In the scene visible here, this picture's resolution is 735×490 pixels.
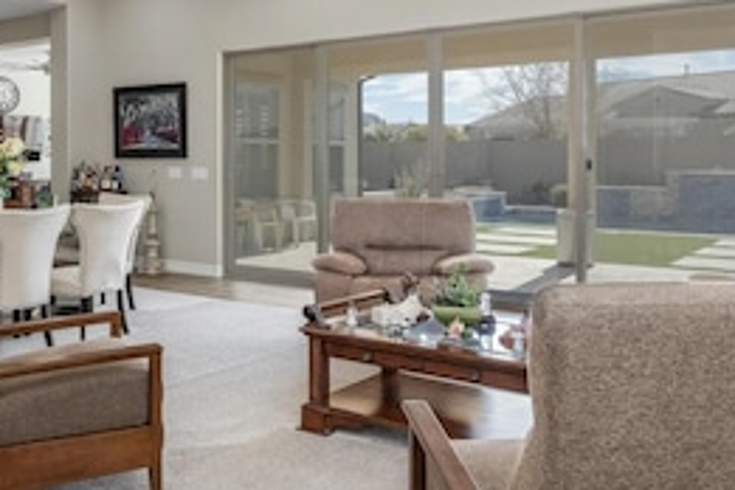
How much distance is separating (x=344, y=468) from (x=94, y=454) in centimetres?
95

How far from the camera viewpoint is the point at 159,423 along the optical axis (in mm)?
2801

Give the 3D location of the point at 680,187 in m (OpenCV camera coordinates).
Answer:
(2.03, -0.40, 5.55)

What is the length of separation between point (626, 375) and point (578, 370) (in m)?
0.07

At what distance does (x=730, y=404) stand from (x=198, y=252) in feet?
22.5

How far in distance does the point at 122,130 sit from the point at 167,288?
2.01m

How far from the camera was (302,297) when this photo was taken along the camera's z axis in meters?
6.74

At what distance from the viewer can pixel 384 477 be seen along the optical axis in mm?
3072

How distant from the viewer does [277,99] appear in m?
7.30

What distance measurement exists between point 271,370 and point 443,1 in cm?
331

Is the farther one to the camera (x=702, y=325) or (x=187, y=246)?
(x=187, y=246)

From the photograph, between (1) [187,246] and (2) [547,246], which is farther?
(1) [187,246]

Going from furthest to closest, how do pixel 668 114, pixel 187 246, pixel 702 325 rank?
pixel 187 246 → pixel 668 114 → pixel 702 325

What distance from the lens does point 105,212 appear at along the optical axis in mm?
5071

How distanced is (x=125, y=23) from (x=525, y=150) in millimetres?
4401

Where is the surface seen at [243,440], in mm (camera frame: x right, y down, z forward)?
(-532, 806, 3419)

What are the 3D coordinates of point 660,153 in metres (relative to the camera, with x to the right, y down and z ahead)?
(1.92, -0.63, 5.57)

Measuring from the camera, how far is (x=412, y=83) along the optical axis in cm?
661

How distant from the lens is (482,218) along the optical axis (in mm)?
6358

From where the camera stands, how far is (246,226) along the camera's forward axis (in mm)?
7655

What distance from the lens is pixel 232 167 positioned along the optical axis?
7603 mm

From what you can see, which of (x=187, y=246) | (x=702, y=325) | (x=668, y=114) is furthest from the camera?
(x=187, y=246)
